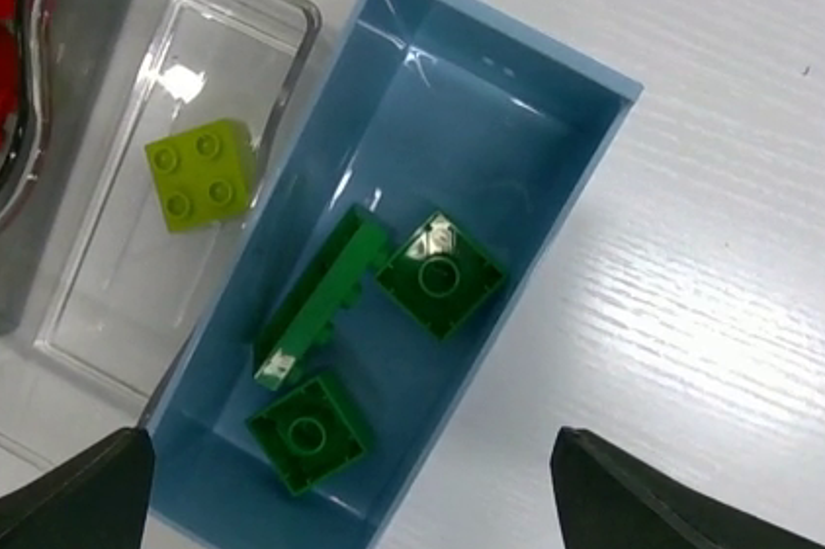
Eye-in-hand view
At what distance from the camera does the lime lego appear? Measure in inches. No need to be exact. Roughly 10 inches
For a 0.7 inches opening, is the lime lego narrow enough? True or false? False
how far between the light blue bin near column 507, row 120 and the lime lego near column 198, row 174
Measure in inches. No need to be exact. Roughly 4 inches
